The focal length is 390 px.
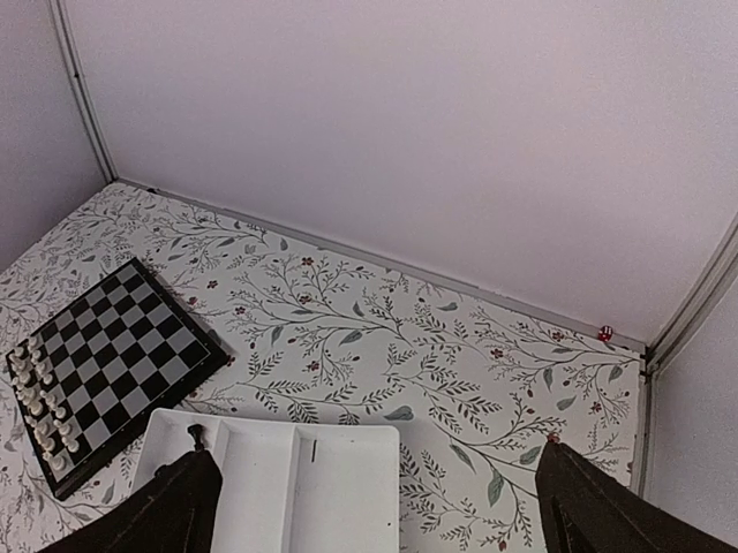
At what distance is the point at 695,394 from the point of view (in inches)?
13.30

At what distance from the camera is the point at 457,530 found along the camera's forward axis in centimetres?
31.1

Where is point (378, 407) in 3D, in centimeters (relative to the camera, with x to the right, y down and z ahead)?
(0.9, 14.5, 41.2)

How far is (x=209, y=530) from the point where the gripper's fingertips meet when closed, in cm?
5.1

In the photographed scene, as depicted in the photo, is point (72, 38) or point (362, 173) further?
point (72, 38)

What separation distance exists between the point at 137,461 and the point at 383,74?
1.675ft

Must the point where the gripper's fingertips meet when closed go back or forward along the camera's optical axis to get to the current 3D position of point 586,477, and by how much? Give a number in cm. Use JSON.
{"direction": "back", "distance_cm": 2.1}

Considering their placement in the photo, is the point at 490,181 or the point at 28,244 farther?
the point at 28,244

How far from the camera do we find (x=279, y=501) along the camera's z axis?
332mm

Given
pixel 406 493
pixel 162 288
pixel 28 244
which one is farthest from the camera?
pixel 28 244

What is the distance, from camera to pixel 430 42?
36.3 cm

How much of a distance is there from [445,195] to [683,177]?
290 millimetres

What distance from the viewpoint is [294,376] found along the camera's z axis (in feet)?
1.441

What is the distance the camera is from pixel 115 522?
56 millimetres

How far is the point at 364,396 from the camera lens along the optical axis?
1.382ft

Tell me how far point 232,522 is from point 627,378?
48.7 cm

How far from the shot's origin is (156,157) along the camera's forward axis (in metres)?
0.705

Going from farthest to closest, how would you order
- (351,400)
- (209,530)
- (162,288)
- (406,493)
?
(162,288) > (351,400) > (406,493) > (209,530)

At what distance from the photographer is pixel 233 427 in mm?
386

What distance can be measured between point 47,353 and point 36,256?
12.75 inches

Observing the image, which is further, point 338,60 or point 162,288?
point 162,288

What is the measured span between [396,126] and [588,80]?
230mm

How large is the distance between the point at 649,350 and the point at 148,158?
0.978m

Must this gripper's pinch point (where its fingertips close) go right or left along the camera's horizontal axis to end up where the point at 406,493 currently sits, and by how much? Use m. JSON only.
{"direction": "right", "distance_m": 0.033}

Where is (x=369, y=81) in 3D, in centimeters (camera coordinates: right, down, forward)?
(-0.2, -22.6, 42.3)

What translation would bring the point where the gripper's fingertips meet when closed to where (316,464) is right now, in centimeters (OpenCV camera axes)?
(-5.6, 13.9, 26.8)

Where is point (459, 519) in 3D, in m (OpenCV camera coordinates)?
(0.084, 0.233, 0.319)
